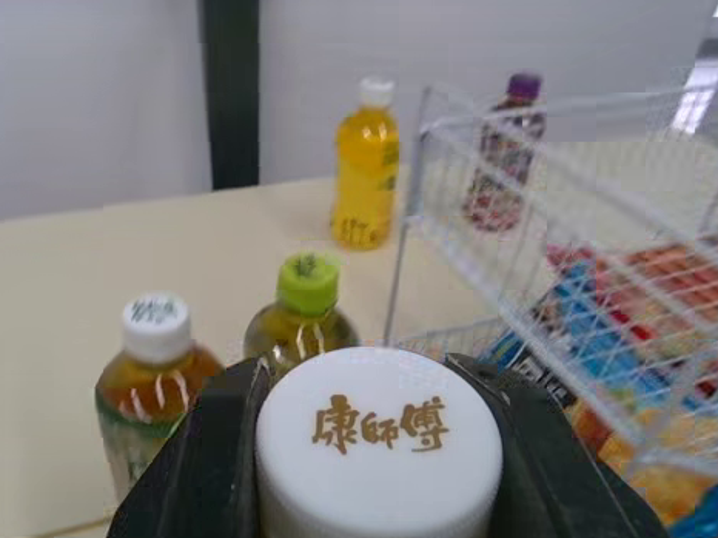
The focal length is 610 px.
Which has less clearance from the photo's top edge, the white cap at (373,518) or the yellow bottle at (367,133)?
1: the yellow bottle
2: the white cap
1
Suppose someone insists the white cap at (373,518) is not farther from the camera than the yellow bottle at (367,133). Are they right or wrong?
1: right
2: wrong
1
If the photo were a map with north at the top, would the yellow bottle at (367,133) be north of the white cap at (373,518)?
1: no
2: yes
2
